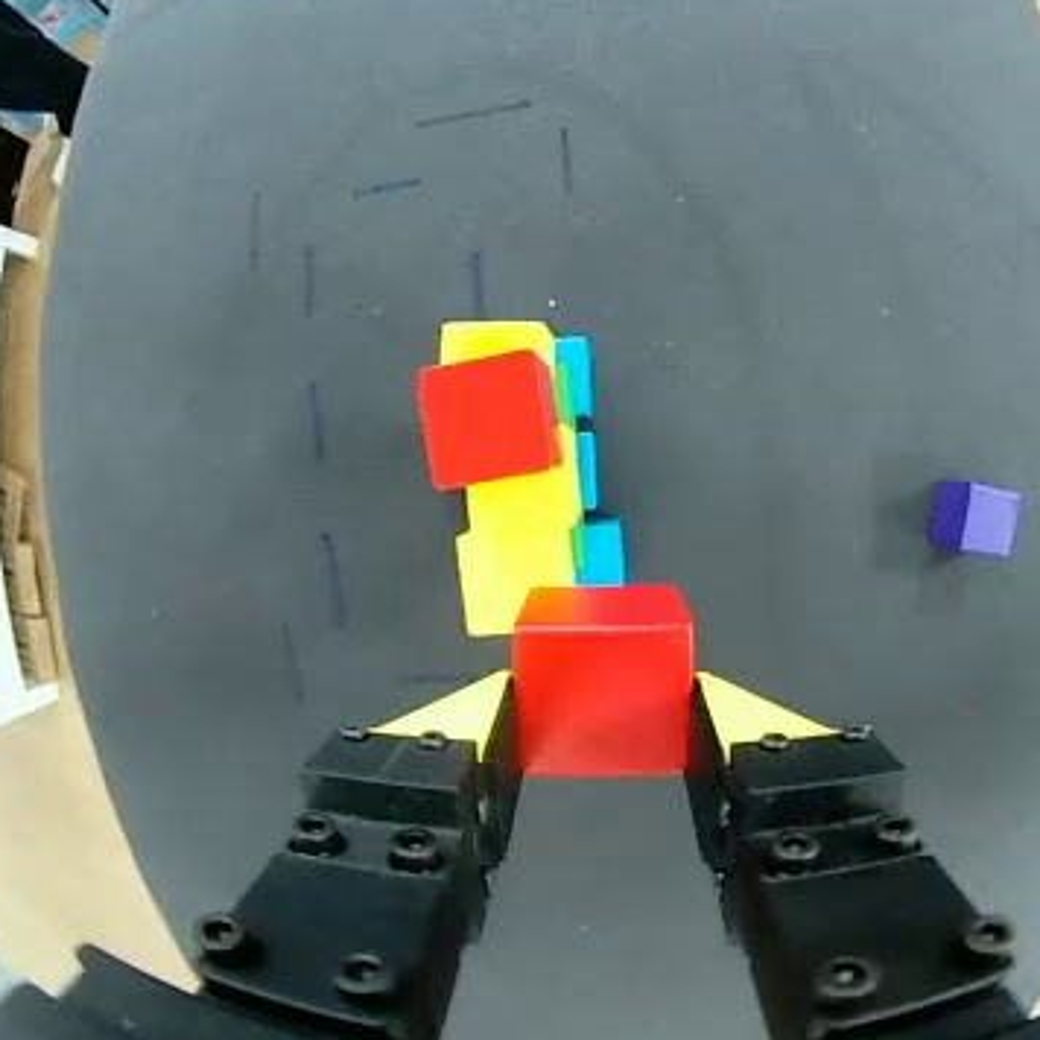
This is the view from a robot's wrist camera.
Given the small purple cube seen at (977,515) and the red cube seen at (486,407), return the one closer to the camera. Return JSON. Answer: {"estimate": "red cube"}
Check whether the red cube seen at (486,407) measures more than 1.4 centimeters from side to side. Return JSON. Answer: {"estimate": true}
